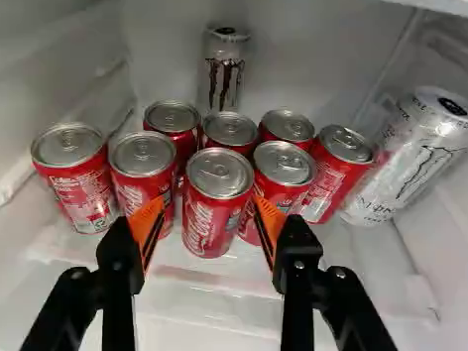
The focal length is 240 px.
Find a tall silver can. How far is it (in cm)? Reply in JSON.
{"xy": [433, 124], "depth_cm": 18.8}
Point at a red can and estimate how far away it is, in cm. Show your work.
Pixel: (220, 175)
Opposite edges: (184, 200), (245, 205)
Size in pixels = sqrt((245 - 184)^2 + (205 - 200)^2) = 61 px
True size: about 4.8 cm
Distance from the camera = focal length * true size / size in pixels = 240 * 4.8 / 61 = 18.9 cm
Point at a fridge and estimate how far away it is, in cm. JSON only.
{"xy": [22, 27], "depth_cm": 17.4}
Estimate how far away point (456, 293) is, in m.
0.204
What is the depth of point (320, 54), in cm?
32.6
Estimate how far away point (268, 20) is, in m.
0.306
